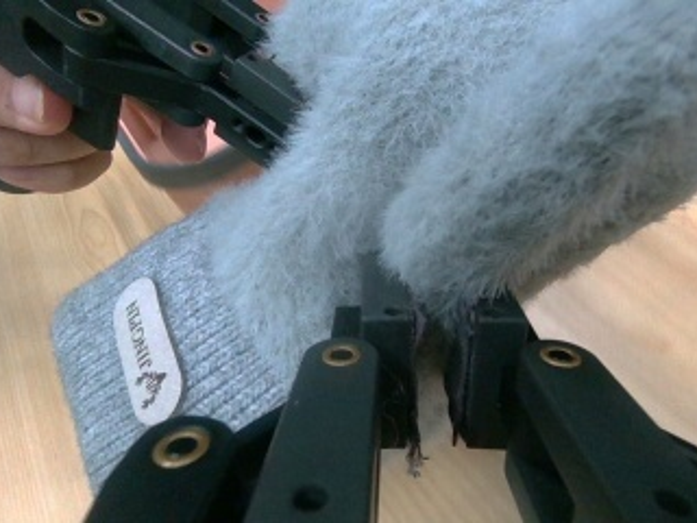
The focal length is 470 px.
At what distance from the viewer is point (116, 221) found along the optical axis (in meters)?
0.360

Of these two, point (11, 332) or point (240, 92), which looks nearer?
point (240, 92)

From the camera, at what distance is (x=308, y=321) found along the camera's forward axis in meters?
0.094

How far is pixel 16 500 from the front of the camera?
0.255 m

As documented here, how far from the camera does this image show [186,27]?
0.416ft

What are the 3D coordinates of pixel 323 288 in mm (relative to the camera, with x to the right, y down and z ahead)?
(-5, 5, 94)

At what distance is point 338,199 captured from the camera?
9.2 cm

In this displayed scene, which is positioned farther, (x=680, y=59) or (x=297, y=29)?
(x=297, y=29)

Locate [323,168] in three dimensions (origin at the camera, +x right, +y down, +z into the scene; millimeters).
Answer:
(-5, -18, 93)

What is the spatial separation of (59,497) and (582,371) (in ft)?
0.918

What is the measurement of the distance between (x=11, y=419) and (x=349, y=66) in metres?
0.300

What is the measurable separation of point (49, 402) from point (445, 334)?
281 mm

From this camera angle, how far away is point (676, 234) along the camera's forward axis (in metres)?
0.268

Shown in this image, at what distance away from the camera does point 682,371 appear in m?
0.225

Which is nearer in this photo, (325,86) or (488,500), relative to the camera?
(325,86)

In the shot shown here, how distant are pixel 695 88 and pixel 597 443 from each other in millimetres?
49

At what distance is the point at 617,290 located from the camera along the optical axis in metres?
0.256
